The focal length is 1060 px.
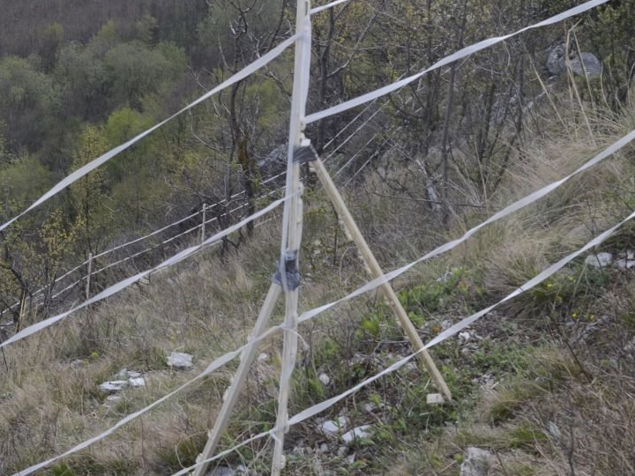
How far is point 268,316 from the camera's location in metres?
2.86

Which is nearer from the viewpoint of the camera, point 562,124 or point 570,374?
point 570,374

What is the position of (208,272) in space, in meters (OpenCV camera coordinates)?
(-0.81, 0.26, 7.91)

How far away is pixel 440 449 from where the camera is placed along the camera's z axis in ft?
10.7

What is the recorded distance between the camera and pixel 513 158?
21.1 ft

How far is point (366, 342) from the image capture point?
4071mm

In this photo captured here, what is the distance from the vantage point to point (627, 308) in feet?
11.5

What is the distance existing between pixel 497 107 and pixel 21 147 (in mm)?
40669

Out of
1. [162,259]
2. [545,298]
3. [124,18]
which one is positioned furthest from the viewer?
[124,18]

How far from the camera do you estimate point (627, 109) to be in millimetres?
5172

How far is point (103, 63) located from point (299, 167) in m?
51.8

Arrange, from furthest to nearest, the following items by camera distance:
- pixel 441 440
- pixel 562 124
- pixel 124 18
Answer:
pixel 124 18 > pixel 562 124 > pixel 441 440

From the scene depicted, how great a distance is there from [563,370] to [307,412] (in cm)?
82

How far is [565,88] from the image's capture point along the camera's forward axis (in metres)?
8.42

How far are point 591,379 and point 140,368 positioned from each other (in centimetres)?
308

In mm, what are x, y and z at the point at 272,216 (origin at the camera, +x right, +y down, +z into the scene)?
(-427, -209, 10117)

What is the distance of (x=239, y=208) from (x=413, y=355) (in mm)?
7642

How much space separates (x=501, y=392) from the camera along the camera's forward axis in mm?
3360

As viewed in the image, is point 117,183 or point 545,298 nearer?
point 545,298

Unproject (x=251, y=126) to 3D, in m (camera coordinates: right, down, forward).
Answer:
(-0.73, -1.23, 11.66)

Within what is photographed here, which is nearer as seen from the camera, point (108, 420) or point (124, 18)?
point (108, 420)

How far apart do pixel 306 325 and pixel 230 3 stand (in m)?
7.34

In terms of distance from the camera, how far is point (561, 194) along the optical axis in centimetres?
469
